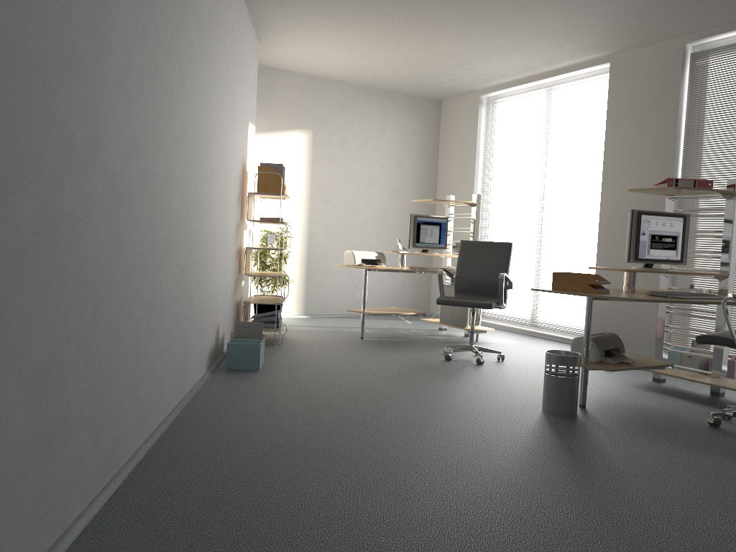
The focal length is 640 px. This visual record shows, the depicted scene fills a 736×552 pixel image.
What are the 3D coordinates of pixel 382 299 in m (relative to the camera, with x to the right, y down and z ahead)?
(0.20, 0.32, 8.60)

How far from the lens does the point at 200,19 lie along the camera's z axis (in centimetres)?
370

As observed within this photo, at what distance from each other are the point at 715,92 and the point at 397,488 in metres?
4.88

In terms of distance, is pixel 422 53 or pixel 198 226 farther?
pixel 422 53

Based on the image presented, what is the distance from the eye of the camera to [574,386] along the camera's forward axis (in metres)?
3.83

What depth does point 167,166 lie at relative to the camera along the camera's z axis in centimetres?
309

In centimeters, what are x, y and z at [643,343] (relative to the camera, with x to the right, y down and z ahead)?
(263, 64, 609)

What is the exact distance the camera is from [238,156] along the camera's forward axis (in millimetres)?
5554

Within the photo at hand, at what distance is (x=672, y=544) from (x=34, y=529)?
6.69 ft

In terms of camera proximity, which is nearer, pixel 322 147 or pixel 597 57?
pixel 597 57

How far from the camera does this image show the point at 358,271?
8374 millimetres

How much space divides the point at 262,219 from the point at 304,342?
1.23 metres

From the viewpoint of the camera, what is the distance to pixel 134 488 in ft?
8.01

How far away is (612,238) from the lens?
6405 millimetres

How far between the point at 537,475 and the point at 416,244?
4.24 meters

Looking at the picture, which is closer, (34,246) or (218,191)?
(34,246)

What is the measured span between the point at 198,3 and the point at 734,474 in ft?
12.1

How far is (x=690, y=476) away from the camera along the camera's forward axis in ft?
9.50

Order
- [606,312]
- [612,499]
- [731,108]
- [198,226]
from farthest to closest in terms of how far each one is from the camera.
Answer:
[606,312], [731,108], [198,226], [612,499]

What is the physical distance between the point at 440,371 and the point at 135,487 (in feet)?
9.59

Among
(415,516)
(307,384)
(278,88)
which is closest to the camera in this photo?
(415,516)

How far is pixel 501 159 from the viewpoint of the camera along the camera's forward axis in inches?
311

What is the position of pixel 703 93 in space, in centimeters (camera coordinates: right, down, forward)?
(299, -163, 569)
